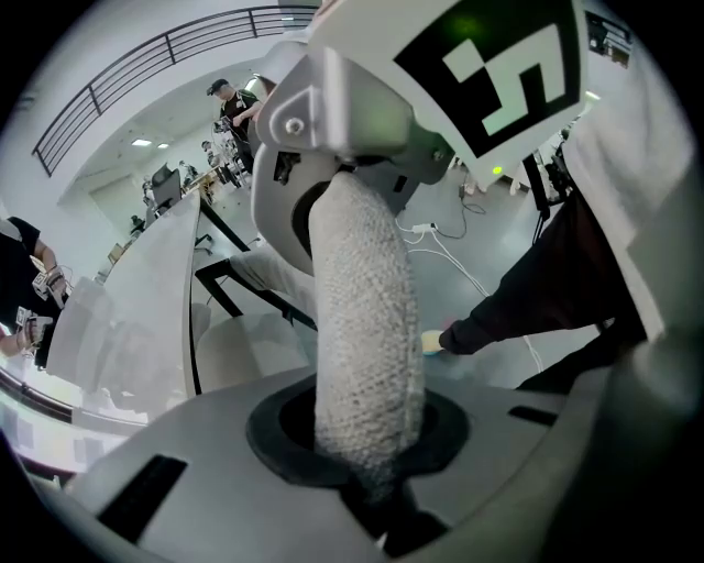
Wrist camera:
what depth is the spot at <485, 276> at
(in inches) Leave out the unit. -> 36.9
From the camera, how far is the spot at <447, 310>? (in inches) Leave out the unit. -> 34.2
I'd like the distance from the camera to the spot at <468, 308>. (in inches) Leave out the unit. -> 33.5
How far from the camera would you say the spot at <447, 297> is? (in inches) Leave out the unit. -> 36.0
